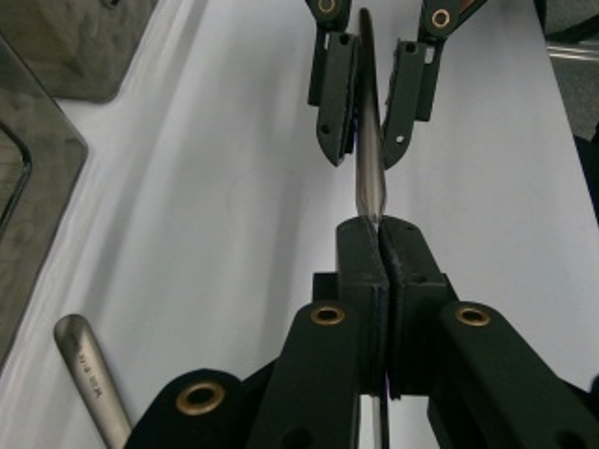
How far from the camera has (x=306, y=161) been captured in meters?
0.215

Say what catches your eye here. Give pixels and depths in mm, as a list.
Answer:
- metal rod (371, 169): 99 mm

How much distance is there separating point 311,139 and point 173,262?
3.74 inches

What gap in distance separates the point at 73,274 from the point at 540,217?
22.3 centimetres

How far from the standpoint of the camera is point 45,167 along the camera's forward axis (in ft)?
0.618

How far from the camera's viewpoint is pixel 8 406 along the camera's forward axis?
16.6cm

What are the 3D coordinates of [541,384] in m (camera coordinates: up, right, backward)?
(-0.021, 0.032, -0.050)

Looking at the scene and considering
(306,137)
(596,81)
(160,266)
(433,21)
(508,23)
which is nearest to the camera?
(433,21)

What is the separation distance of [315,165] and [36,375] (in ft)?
0.494

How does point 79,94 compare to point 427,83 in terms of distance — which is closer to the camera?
point 427,83

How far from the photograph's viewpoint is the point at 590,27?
3.542ft

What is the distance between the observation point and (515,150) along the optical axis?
215mm

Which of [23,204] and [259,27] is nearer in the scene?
[23,204]

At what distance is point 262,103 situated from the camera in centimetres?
23.4

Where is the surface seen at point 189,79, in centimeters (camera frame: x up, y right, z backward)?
(8.5, -6.3, -24.3)

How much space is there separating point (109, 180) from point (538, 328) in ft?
0.707

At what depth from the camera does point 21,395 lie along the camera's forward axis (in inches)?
6.59

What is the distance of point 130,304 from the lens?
183 millimetres
